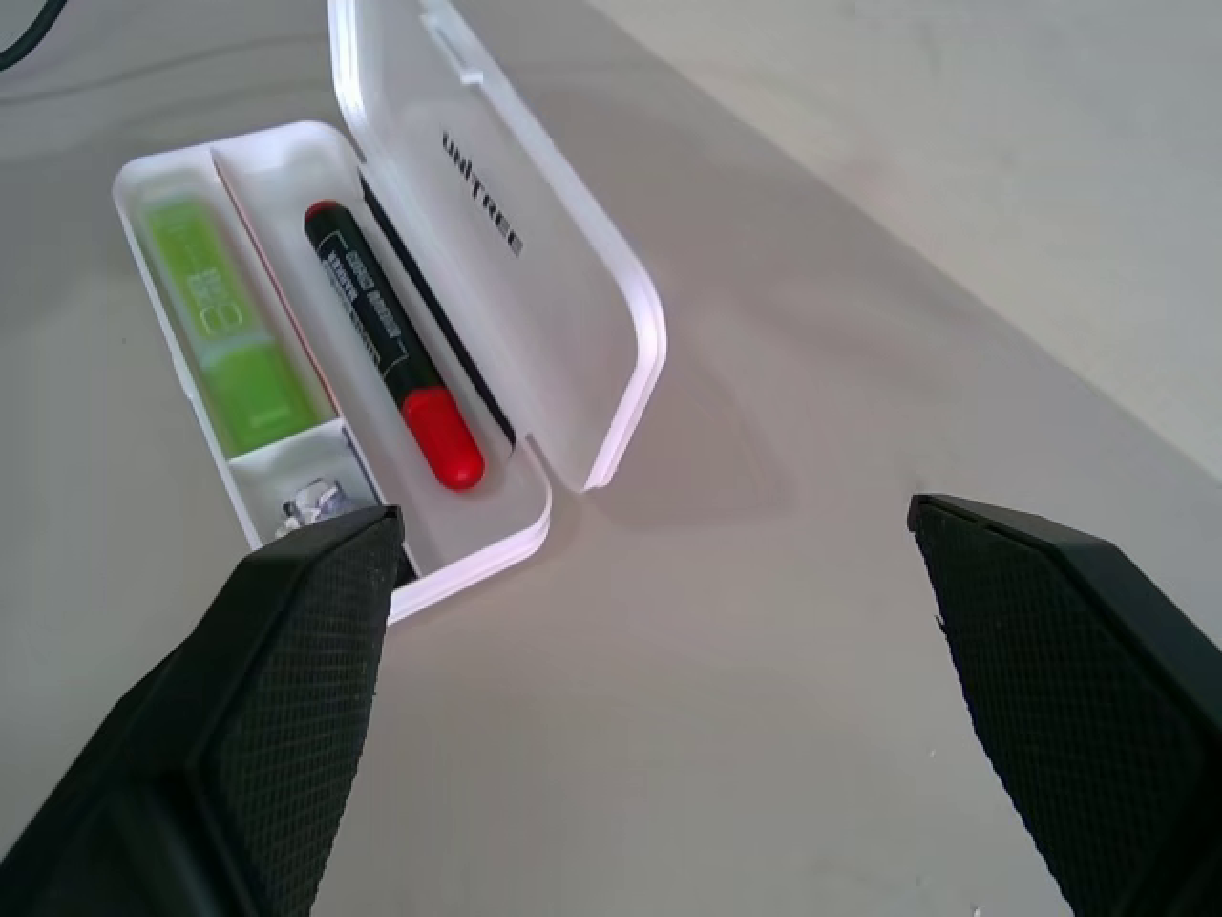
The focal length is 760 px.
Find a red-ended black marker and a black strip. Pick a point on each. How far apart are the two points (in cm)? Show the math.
Red-ended black marker: at (422, 396), depth: about 24.4 cm
Black strip: at (371, 199), depth: about 28.8 cm
Difference across the image: about 8.5 cm
Depth difference = 28.8 - 24.4 = 4.4 cm
Straight-line distance = sqrt(difference across the image^2 + depth difference^2) = sqrt(8.5^2 + 4.4^2) = 9.6 cm
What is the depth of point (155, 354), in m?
0.27
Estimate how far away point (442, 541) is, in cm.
23.7
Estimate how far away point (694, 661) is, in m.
0.24
